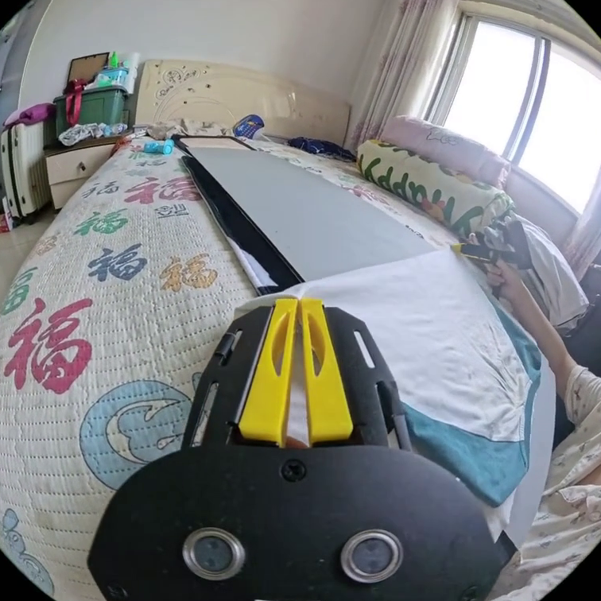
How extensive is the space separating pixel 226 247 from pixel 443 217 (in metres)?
1.887

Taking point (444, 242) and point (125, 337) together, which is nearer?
point (125, 337)

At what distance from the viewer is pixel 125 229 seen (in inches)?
19.19

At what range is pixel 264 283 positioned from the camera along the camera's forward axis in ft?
1.457

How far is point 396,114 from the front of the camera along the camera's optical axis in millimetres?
2306

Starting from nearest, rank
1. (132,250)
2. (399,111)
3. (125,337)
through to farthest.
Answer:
1. (125,337)
2. (132,250)
3. (399,111)

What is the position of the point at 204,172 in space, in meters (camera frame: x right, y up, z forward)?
(-0.473, 0.630, 0.931)

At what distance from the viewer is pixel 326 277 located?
0.499 metres

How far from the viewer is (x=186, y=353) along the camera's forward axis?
304 millimetres

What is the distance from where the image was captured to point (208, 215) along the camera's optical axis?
0.620 metres

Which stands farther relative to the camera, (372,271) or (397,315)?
(372,271)

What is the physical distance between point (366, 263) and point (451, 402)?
0.406 meters

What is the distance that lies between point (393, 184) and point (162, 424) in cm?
239.2

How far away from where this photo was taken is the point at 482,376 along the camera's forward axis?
39.4cm

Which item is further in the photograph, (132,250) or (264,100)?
(264,100)

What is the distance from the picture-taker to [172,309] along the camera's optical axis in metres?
0.347

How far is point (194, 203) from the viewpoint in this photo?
0.667 meters

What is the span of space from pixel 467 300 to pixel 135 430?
34.99 inches

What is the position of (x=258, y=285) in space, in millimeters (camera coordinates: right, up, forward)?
(-82, 29, 434)

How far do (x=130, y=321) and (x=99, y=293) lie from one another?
115 millimetres

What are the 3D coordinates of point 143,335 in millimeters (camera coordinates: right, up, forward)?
(-252, -57, 303)

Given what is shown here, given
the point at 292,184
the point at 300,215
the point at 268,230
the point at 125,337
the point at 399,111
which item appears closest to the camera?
the point at 125,337

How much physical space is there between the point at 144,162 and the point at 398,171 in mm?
2118
